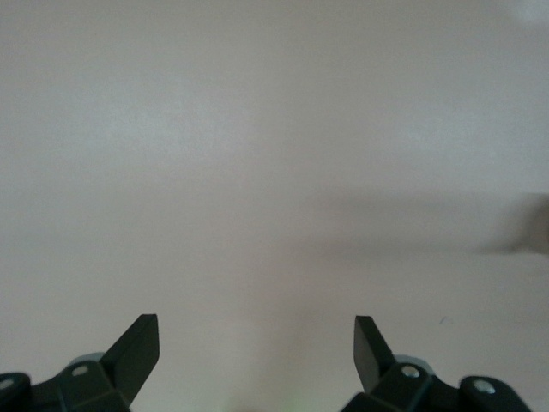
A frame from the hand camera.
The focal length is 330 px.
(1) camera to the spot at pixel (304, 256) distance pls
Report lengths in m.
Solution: 0.645 m, roughly.
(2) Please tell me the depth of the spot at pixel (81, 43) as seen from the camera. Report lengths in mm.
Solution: 580 mm from the camera.
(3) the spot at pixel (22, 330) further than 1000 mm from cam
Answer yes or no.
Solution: no
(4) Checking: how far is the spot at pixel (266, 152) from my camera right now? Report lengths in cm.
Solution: Close to 61.4 cm.
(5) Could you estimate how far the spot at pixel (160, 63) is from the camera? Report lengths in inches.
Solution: Somewhere near 23.1 in.
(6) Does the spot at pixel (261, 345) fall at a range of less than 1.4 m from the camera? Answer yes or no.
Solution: yes
